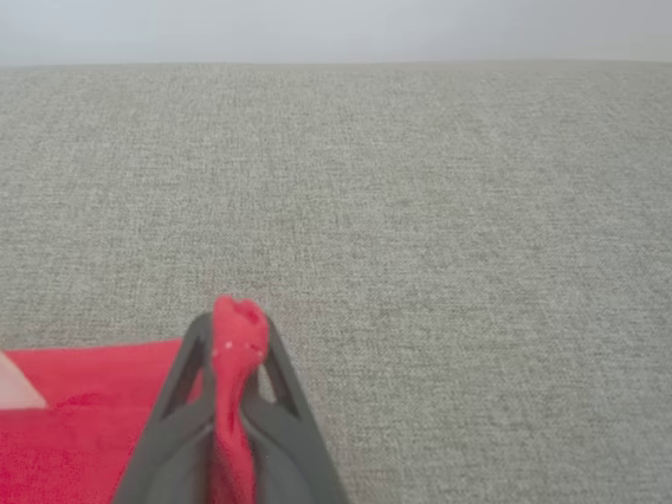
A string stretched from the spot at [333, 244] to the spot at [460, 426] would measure 7 cm.
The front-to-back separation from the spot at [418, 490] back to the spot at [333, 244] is 5 cm.
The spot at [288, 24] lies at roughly 40 cm from the camera.
